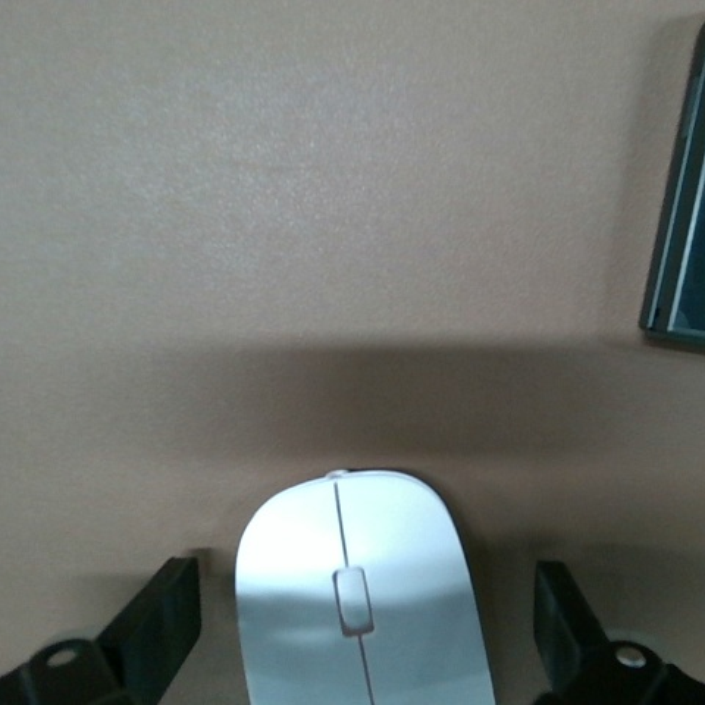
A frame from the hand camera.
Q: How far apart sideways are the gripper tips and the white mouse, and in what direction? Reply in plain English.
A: Just about 1 millimetre to the left.
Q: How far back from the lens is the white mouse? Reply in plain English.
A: It's roughly 142 millimetres from the lens.
